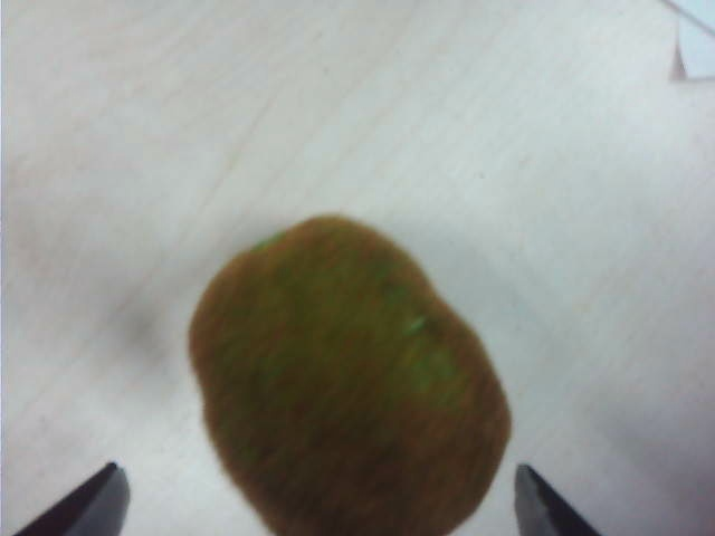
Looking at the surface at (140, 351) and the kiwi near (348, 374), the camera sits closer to the kiwi near (348, 374).
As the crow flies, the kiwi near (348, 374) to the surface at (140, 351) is 6 cm.
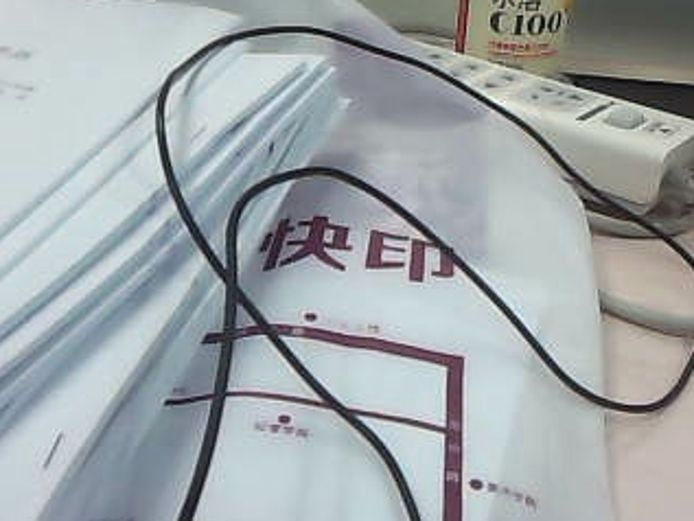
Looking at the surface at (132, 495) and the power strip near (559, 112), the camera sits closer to the surface at (132, 495).
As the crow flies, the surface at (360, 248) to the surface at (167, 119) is 9 cm.
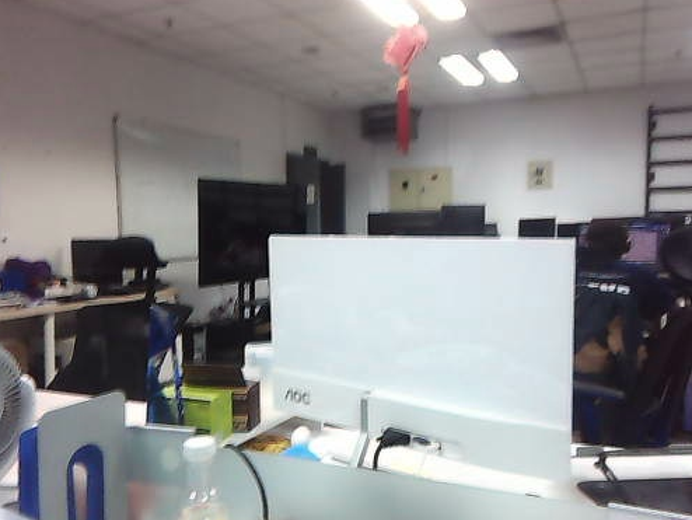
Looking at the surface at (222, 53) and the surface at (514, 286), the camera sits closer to the surface at (514, 286).
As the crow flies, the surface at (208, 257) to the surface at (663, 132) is 449 cm.
